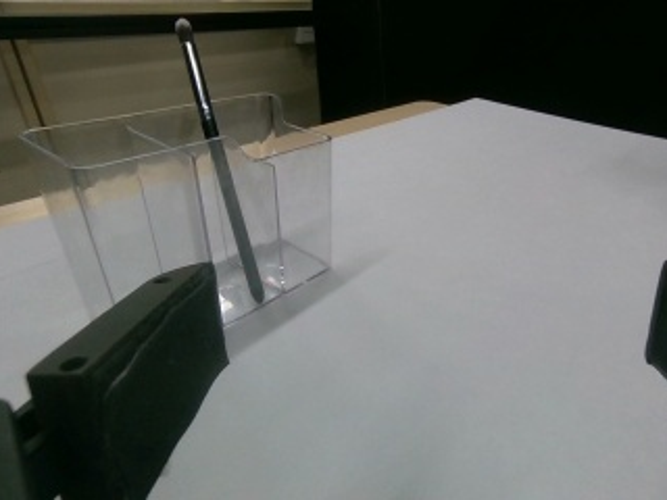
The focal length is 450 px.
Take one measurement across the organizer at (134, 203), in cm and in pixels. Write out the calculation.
Physical span: about 13.1 cm
Edge pixels: (60, 237), (330, 194)
Span in pixels = sqrt((330 - 60)^2 + (237 - 194)^2) = 273 px
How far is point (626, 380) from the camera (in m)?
0.228
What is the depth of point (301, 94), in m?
2.030
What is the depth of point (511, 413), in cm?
20.7
